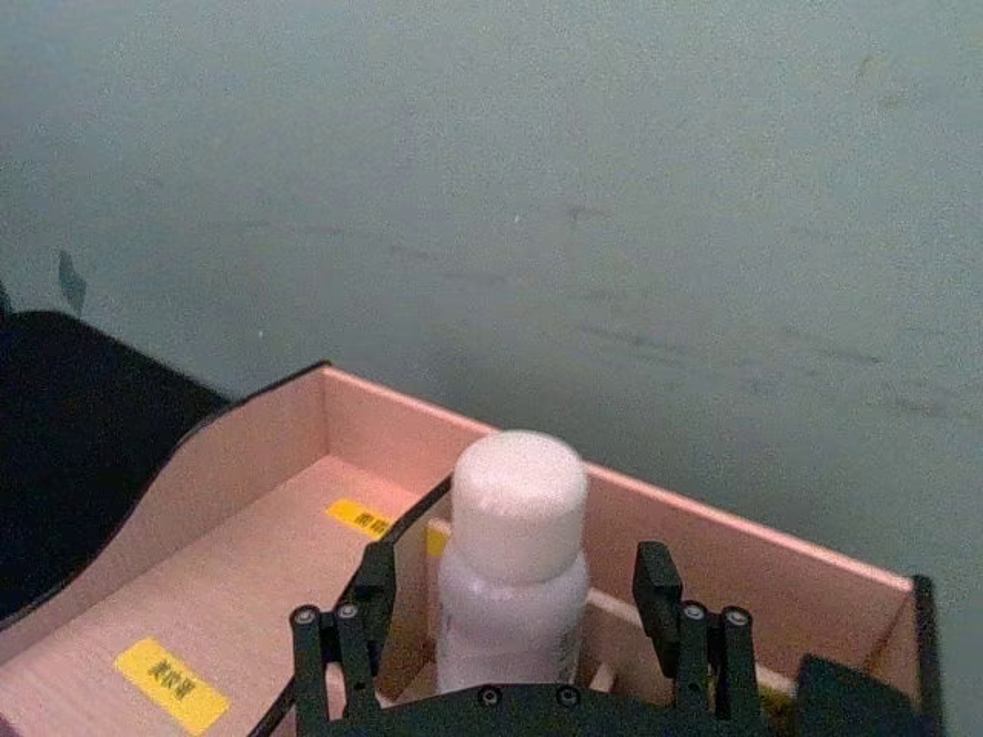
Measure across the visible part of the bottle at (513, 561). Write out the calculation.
True span ≈ 4.2 cm
Edge pixels: (438, 561), (587, 561)
Span in the image = 587 − 438 = 149 px
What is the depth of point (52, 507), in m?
0.419
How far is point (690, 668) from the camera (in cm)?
12.2
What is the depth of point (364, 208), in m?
0.379
